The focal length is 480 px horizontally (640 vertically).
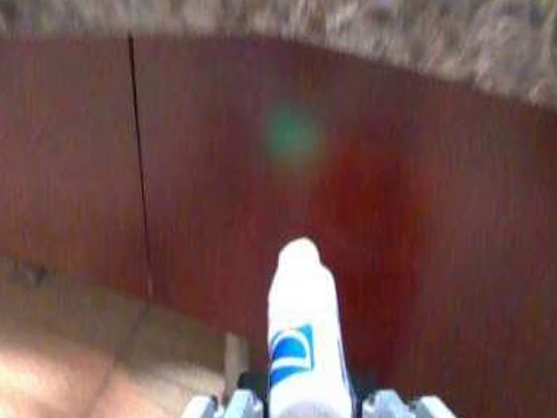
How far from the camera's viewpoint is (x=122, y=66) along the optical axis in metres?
0.584

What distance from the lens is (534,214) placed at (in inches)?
19.72

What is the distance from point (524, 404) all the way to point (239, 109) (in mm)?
467

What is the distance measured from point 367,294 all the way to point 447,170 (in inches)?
6.83

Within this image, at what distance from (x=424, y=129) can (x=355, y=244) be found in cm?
14.6

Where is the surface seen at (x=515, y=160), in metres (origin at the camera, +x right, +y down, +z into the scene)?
(0.239, -0.036, 0.480)

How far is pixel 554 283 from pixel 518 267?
0.132 feet

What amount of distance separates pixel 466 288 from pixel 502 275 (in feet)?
0.139

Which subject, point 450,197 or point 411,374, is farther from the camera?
point 411,374

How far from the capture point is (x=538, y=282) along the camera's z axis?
53.3 centimetres

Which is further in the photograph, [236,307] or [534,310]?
[236,307]

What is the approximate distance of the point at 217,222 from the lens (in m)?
0.656

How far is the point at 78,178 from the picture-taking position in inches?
27.29

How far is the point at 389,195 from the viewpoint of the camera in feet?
1.794

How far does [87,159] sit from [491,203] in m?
0.523

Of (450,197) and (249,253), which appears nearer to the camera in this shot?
(450,197)

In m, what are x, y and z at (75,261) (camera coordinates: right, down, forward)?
(-0.333, 0.066, 0.786)

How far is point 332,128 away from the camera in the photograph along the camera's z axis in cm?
53.6

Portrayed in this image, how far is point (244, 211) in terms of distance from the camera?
0.630 metres

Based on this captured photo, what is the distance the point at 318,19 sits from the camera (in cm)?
44.6

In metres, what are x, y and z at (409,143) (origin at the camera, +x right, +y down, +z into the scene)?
(0.140, -0.052, 0.511)
